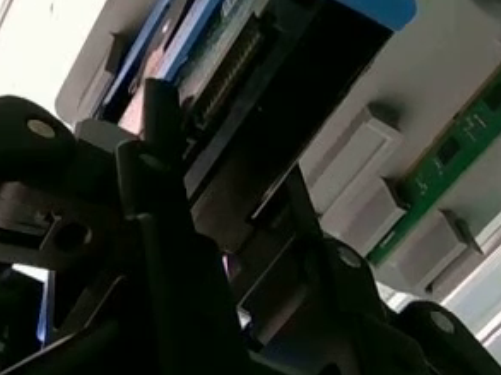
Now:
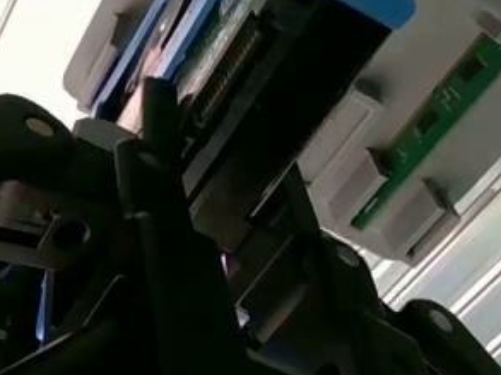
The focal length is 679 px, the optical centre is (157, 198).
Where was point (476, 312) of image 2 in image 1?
[500, 342]
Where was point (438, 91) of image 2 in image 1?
[460, 117]
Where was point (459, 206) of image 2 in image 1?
[480, 237]
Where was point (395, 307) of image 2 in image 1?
hidden
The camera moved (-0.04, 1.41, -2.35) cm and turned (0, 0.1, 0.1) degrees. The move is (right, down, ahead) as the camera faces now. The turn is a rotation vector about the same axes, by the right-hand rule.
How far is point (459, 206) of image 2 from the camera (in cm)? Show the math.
Match in image 1: (480, 237)
Lens distortion: small
With the camera's turn undone = (480, 237) rotated by (0, -0.1, -0.1) degrees = (479, 236)
Disparity in y = 236 - 206 = 30 px
Pixels from centre = 236 - 198 = 38 px
Depth = (focal length · move down - pixels from centre · move ahead) / disparity = (679 · 1.41 - 38 · (-2.35)) / 30 = (957.39 - (-89.3)) / 30 = 1046.69 / 30 = 34.9 cm
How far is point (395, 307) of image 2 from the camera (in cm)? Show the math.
Match in image 1: hidden, so can't triangulate
Estimated depth ≈ 39.3 cm
